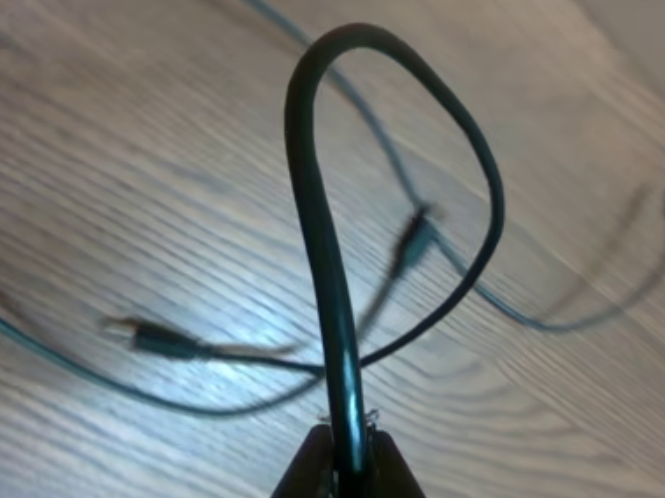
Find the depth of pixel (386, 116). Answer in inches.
Around 13.1 inches.
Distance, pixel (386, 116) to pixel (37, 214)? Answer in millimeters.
Around 189 millimeters.
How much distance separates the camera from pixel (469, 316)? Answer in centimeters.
Around 34.9 centimeters.
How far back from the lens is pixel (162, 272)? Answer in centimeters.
Around 28.2 centimeters.
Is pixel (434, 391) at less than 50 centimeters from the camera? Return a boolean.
True
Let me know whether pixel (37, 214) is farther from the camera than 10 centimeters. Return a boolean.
True
